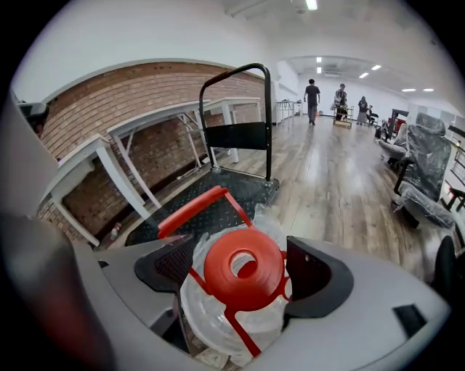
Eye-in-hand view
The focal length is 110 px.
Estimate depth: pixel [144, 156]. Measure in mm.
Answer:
Roughly 963mm.
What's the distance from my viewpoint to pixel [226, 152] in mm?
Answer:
Roughly 1794mm.
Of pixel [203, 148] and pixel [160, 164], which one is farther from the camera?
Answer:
Pixel [203, 148].
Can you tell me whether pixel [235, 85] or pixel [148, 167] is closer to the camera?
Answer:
Pixel [148, 167].
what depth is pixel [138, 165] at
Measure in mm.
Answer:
Roughly 928mm.
